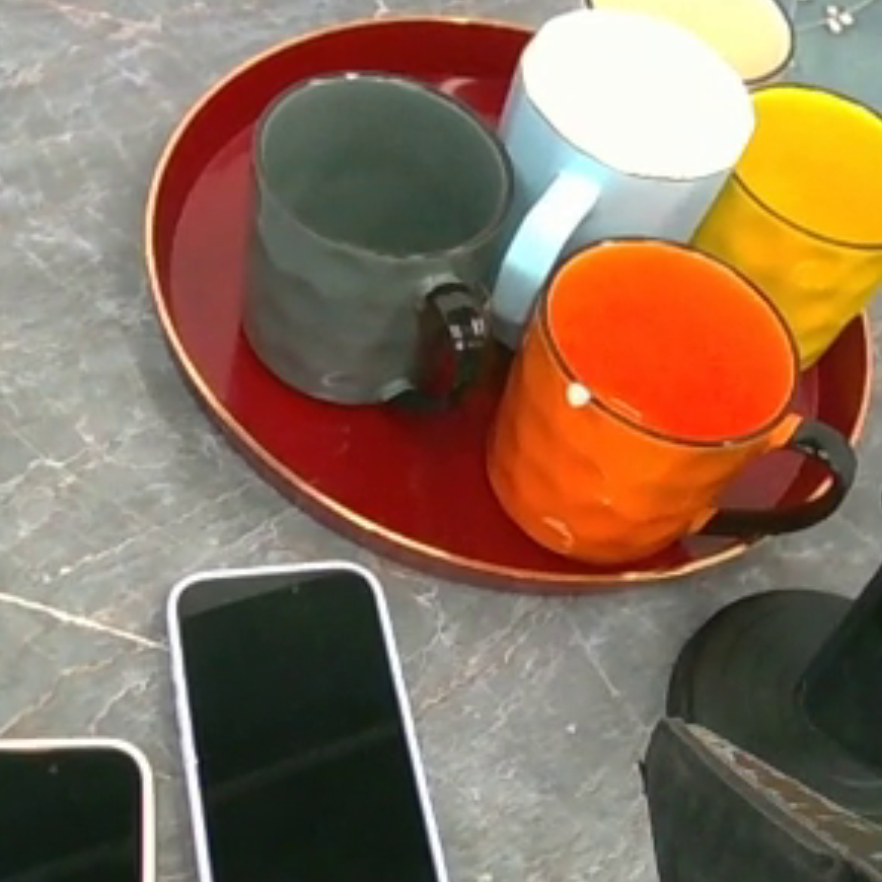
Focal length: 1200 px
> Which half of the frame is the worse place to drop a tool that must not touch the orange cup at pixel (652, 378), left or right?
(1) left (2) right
2
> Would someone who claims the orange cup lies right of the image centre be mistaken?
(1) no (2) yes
1
